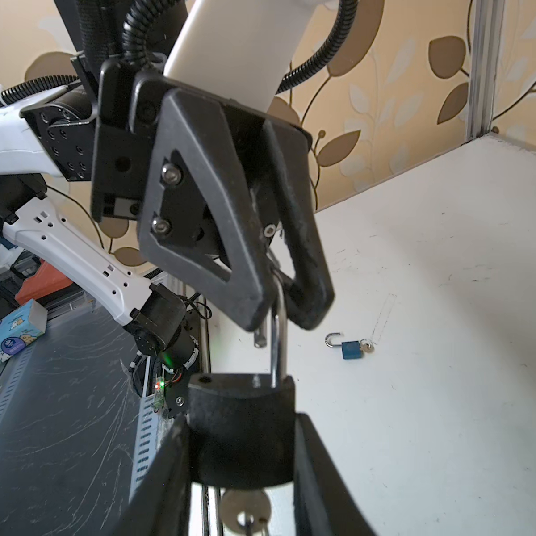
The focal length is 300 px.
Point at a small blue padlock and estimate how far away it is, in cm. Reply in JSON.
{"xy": [352, 347], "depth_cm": 43.4}
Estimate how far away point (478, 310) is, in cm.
41.4
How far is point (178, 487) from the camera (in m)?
0.072
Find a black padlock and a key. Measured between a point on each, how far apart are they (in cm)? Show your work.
Black padlock: pixel (239, 427), depth ≈ 8.3 cm
Key: pixel (244, 508), depth ≈ 8.5 cm
Gap across the image ≈ 2.3 cm
Depth gap = 8.5 - 8.3 = 0.2 cm
Distance = sqrt(gap across the image^2 + depth gap^2) = sqrt(2.3^2 + 0.2^2) = 2.3 cm
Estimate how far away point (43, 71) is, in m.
0.542
